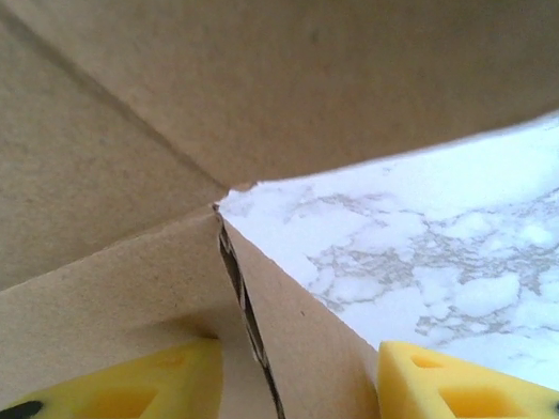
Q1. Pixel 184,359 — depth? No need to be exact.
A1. about 3 in

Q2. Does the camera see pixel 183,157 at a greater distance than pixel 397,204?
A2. no

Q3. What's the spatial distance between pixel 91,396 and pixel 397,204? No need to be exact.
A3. about 11 in

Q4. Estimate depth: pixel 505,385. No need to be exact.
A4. about 3 in

